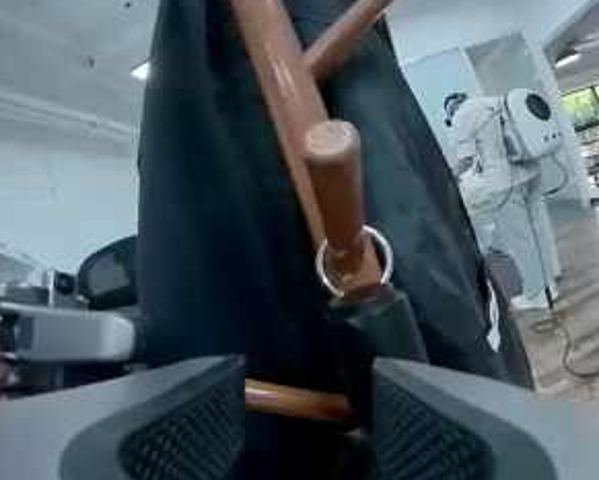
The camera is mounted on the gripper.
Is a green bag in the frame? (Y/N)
N.
Is it the case that the coat stand at (x=260, y=5) lies farther from the camera than the spot at pixel (x=163, y=355)? (Y/N)
Don't guess: give "n/a" if it isn't shown.
N.
